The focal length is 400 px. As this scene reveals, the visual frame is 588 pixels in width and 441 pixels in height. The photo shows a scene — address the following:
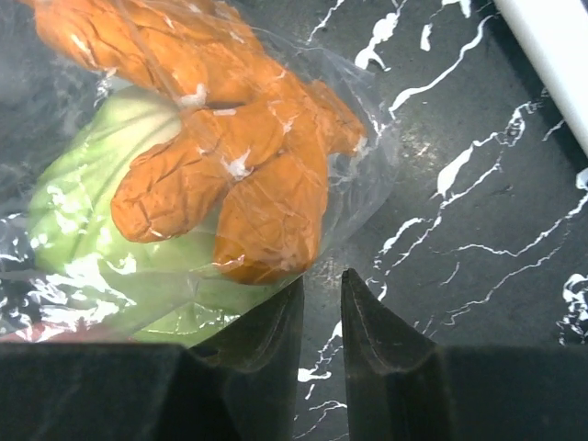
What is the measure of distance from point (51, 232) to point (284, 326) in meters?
0.076

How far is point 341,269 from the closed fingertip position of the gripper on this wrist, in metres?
0.065

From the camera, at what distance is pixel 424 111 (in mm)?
187

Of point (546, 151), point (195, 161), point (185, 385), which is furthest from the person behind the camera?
point (546, 151)

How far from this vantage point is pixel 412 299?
21.5cm

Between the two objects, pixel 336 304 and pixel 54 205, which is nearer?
pixel 54 205

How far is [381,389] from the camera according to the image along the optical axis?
0.155 ft

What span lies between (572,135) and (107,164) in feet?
0.675

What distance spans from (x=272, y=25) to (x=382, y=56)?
5.2 cm

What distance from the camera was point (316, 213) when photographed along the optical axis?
118mm

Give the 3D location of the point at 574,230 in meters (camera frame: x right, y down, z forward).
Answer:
(0.150, 0.005, 0.201)

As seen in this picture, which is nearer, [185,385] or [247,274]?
[185,385]

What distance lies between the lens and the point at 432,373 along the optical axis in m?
0.034

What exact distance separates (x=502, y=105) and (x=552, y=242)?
0.263 ft

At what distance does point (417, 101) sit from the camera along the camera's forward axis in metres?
0.186

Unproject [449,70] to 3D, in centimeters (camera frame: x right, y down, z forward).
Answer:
(7.3, -7.0, 18.1)

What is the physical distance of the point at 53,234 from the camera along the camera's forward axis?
12.0 cm

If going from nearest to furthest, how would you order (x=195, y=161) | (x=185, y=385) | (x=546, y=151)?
(x=185, y=385), (x=195, y=161), (x=546, y=151)

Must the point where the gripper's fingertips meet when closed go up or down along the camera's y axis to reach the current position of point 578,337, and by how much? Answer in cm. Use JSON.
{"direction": "down", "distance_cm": 4.8}

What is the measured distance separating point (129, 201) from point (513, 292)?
200mm

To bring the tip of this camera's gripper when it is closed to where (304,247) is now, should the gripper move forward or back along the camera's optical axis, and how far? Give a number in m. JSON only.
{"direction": "back", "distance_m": 0.034}

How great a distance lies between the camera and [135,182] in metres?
0.111

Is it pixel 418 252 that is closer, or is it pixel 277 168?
pixel 277 168

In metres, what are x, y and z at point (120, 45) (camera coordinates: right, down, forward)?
(-0.048, -0.048, 0.114)

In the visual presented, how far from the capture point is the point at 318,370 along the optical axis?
0.230 meters

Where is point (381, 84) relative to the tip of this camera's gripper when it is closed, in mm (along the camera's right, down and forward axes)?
(31, -84, 35)

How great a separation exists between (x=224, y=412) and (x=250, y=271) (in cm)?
6.5
